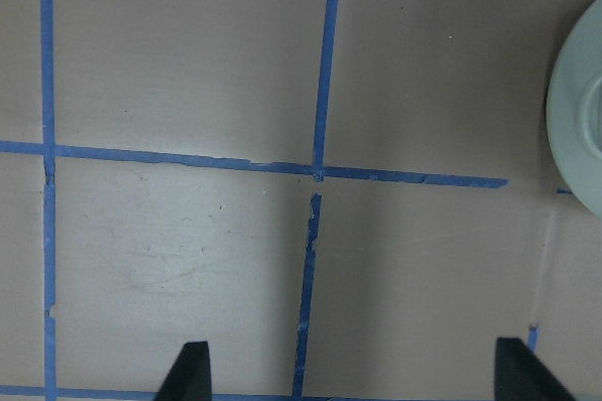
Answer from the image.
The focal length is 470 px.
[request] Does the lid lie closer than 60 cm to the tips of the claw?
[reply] Yes.
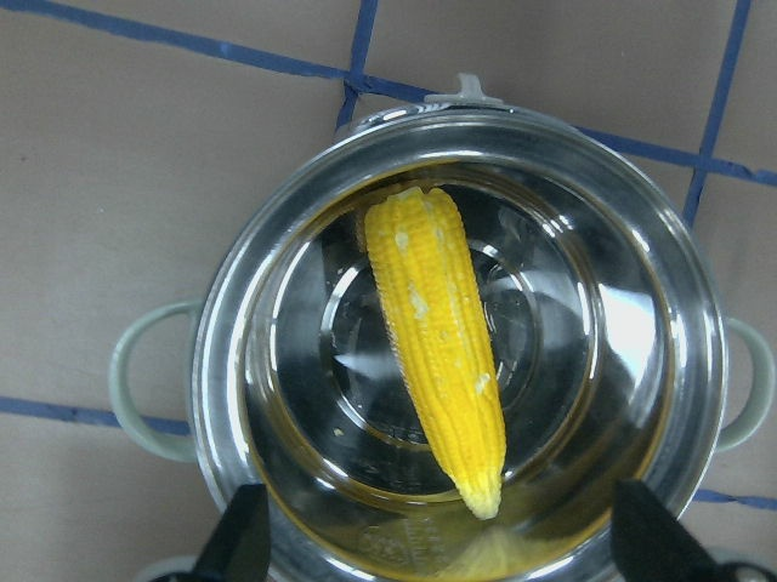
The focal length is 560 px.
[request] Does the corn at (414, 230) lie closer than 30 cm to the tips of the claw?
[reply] Yes.
